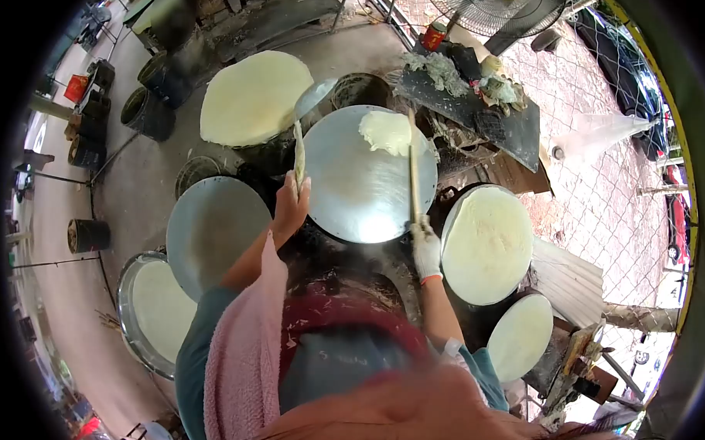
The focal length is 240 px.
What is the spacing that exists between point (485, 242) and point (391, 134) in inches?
16.78

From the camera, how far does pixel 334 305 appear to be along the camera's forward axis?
1.092 feet

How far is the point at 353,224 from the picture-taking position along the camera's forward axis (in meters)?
0.618

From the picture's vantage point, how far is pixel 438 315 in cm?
44.7

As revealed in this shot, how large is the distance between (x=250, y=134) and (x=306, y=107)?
39.7 cm

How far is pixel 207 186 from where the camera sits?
0.579m

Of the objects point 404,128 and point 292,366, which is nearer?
point 292,366

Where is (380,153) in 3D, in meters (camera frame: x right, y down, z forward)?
(0.075, -0.179, 0.620)

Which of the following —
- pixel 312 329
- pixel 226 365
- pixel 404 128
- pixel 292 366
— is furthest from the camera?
pixel 404 128

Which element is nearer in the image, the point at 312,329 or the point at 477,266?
the point at 312,329

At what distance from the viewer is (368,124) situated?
2.009 feet

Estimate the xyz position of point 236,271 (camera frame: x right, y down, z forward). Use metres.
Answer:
(-0.216, 0.092, 0.397)

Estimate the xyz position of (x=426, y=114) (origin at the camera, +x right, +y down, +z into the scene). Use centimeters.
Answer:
(27.0, -40.1, 80.3)

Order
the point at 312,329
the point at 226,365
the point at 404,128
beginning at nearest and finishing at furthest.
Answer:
1. the point at 226,365
2. the point at 312,329
3. the point at 404,128

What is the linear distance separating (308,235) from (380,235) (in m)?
0.396

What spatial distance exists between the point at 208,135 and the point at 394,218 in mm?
610

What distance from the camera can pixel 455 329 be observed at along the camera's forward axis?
431 mm

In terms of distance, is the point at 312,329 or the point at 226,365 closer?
the point at 226,365

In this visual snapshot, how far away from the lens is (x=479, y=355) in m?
0.370

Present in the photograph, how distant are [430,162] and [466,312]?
0.648 meters

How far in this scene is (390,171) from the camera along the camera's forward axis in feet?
2.058

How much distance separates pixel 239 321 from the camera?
0.707 ft

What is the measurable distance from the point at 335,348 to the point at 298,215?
24.8 centimetres
